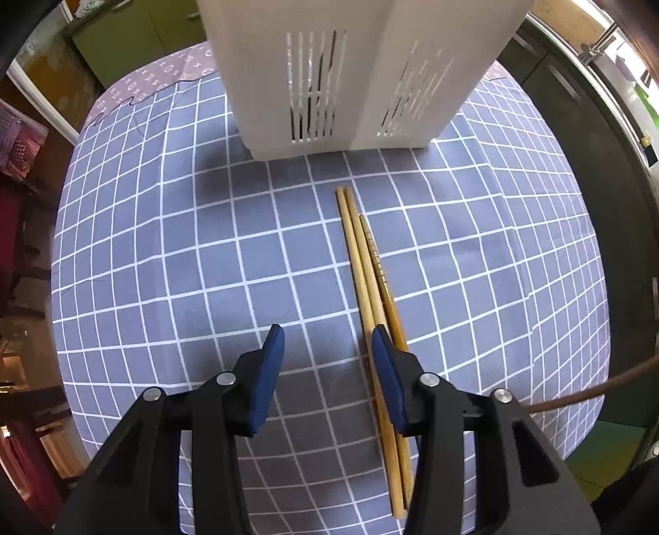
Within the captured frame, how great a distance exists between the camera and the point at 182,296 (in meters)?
0.138

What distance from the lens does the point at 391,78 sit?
0.095 meters

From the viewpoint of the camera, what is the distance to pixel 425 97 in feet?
0.359

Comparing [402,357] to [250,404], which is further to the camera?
[402,357]

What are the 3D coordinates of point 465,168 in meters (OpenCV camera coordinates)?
(0.110, -0.080, 0.169)

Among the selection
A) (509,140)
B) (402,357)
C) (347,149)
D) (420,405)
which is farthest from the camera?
(509,140)

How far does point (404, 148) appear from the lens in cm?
16.7

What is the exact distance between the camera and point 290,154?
0.154m

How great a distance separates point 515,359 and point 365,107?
0.202m

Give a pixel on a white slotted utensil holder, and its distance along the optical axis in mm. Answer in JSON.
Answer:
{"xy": [354, 74], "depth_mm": 91}

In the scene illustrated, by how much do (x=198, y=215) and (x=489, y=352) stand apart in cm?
22.0

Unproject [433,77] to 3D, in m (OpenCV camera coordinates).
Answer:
(0.054, -0.098, 0.093)

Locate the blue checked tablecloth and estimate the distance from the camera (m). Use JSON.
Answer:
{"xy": [164, 255], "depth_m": 0.141}

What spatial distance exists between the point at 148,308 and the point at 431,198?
20.5 centimetres

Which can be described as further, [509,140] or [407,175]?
[509,140]

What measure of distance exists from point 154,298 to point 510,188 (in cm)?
29.0

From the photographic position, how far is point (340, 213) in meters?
0.154

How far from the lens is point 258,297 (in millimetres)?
142

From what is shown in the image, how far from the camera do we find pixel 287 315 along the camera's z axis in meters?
0.141
